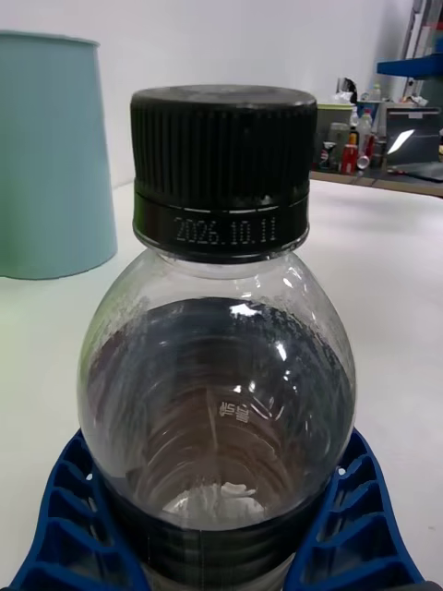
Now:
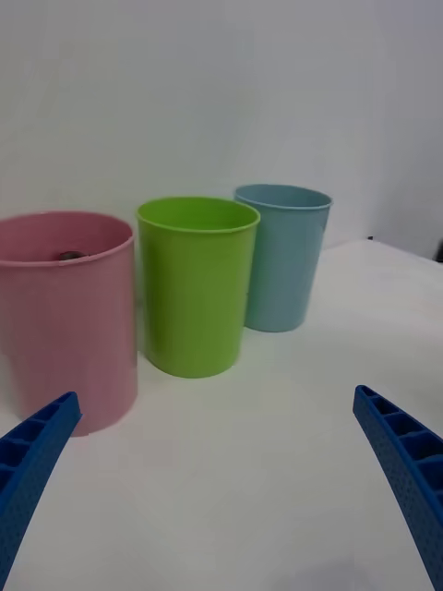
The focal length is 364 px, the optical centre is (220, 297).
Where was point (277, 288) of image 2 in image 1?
[41, 199]
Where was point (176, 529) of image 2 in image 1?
out of view
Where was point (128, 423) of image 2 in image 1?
out of view
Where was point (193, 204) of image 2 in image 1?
out of view
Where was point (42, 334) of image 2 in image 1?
out of view
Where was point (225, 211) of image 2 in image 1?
out of view
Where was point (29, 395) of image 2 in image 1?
out of view
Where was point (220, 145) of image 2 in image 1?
out of view
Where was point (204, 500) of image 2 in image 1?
out of view
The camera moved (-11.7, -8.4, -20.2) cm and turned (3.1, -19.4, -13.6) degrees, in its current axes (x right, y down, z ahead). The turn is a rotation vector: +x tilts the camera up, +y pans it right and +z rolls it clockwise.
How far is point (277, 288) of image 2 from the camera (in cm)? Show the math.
Match in image 1: (41, 199)
Lens distortion: small
Corrected for the turn = (41, 199) rotated by (-3.1, 19.4, 13.6) degrees = (199, 206)
Shift in y = 206 - 288 = -82 px
Pixels from centre = 206 - 297 = -91 px
Depth = (focal length * move down - pixels from centre * move ahead) / shift = (364 * (-8.4) - (-91) * (-20.2)) / (-82) = (-3057.6 - 1838.2) / (-82) = -4895.8 / (-82) = 59.7 cm
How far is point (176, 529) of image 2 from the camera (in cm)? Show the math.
Match in image 1: out of view, so can't triangulate
Depth ≈ 33.4 cm
